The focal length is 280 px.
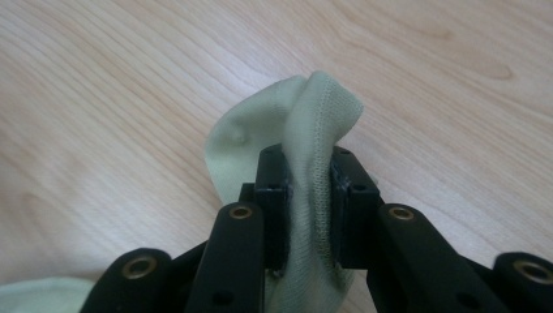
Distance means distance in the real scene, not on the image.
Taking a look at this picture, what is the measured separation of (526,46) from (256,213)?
0.21 metres

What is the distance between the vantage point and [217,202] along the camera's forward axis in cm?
13.6

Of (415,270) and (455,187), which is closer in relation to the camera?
(415,270)

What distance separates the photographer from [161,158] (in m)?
0.15

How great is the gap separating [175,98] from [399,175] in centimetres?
12.7

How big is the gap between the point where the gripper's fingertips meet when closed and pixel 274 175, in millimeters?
34

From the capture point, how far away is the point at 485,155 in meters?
0.15

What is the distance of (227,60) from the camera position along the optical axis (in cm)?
16.4

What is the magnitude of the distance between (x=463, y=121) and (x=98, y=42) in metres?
0.21

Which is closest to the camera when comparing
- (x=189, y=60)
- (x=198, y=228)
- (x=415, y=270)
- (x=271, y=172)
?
(x=415, y=270)

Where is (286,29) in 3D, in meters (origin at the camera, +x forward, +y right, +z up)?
(0.172, 0.006, 0.077)

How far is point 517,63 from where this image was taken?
170 millimetres

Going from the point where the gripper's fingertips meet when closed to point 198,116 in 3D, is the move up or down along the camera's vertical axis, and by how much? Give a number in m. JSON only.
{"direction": "up", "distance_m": 0.028}

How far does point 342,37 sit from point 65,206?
176 millimetres

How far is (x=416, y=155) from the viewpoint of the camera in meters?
0.15

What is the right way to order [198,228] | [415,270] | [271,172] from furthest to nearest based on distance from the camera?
[198,228]
[271,172]
[415,270]

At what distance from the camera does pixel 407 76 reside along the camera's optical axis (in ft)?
0.54

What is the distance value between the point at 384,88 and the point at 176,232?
0.445ft

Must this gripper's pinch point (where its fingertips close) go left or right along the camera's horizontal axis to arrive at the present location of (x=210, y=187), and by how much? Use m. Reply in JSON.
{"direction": "left", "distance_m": 0.041}

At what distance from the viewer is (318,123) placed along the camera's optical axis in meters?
0.09

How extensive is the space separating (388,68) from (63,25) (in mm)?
195

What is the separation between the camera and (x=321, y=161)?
0.288ft

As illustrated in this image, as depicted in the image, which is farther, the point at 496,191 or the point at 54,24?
the point at 54,24

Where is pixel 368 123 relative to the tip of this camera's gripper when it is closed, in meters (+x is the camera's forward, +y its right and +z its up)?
(0.043, 0.042, 0.025)

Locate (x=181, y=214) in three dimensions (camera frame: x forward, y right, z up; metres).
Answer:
(0.138, -0.046, -0.029)

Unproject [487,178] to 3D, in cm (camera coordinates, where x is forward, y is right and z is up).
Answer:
(14.9, 11.1, -1.2)

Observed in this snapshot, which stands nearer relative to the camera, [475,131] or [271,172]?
[271,172]
